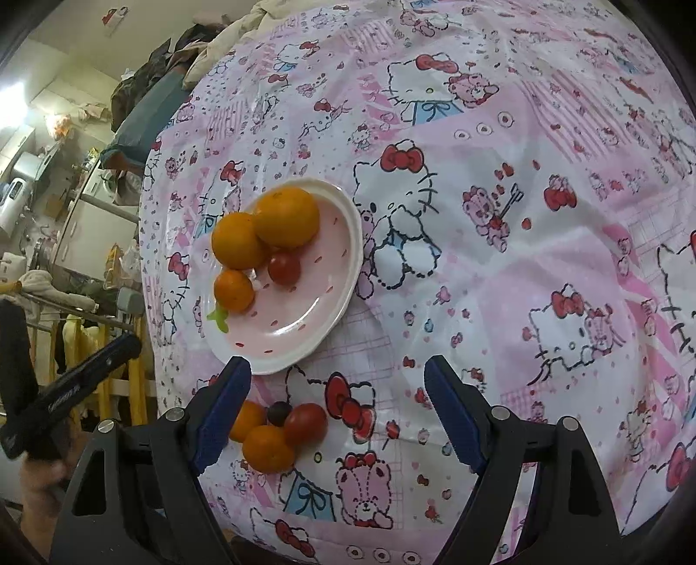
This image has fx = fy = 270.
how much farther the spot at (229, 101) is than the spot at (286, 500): 10.2 inches
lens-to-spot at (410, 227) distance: 7.6 inches
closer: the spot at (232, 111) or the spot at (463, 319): The spot at (463, 319)
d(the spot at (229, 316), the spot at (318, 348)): 4.6 inches
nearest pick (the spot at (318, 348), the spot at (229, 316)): The spot at (318, 348)
